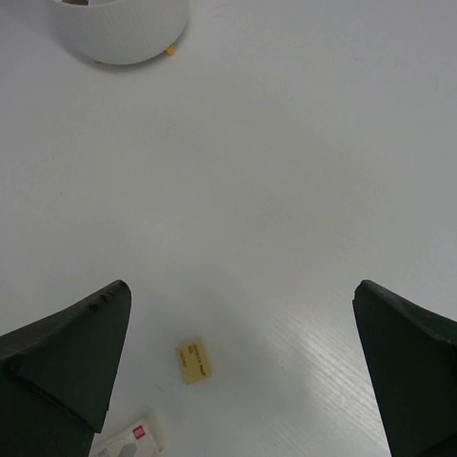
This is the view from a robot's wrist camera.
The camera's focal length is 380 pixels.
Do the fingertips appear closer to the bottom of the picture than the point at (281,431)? No
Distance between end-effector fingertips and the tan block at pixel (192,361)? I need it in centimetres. 19.3 centimetres
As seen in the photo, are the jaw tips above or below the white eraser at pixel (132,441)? Above
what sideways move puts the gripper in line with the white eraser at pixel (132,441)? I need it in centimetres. Left by 8.9 centimetres
